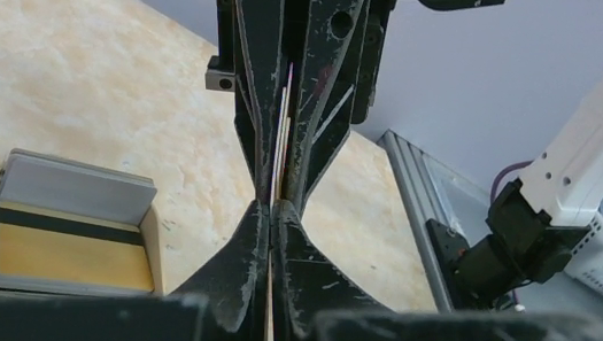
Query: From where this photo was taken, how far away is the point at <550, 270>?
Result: 53.3 cm.
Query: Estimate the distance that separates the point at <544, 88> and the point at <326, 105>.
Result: 73.6 cm.
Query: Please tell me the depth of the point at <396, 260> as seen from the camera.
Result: 56.3 cm.
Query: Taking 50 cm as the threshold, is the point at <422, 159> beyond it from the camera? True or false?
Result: True.
